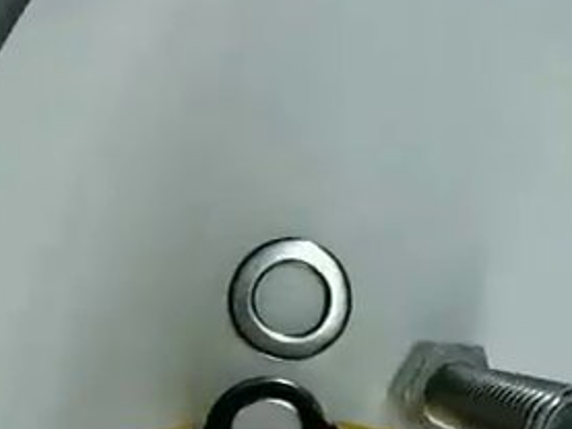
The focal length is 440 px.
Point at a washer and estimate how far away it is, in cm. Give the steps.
Location: (308, 254)
Endpoints: (290, 238), (290, 359)
Apparent size = 359 - 238 = 121 px
Actual size ≈ 3.7 cm
Distance = focal length * actual size / apparent size = 440 * 3.7 / 121 = 13.5 cm
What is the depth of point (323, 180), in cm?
13.5
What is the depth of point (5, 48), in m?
0.148
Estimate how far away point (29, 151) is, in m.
0.139
